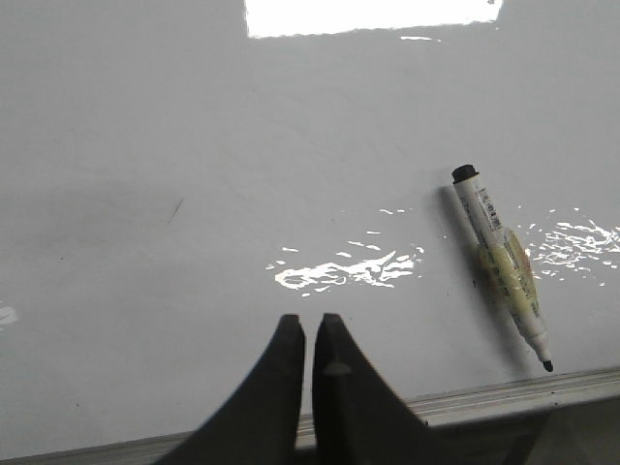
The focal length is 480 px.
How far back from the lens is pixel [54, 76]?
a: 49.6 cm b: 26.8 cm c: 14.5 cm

b

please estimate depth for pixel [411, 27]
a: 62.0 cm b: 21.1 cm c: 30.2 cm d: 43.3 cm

c

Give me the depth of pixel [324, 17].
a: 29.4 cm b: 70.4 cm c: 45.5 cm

a

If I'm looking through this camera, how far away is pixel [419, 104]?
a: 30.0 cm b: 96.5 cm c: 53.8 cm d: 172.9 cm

a

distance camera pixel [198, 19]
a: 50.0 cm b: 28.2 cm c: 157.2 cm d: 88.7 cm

b

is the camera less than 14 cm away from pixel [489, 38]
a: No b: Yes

a

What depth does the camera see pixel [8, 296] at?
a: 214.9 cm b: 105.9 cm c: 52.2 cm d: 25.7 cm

d

